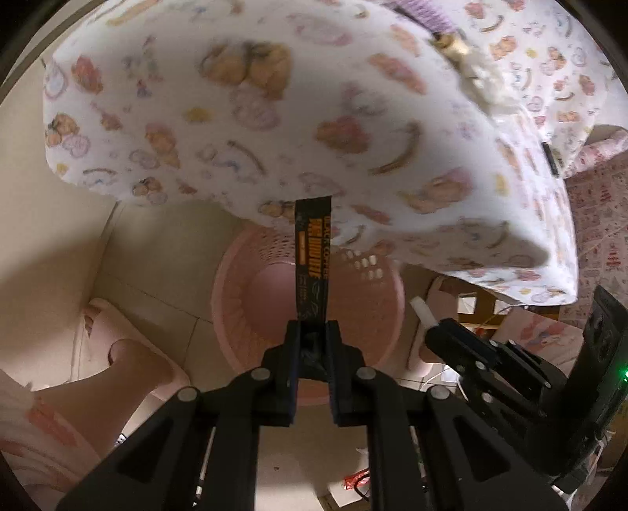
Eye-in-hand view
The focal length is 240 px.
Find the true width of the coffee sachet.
0.017 m

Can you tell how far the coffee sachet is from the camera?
0.117 m

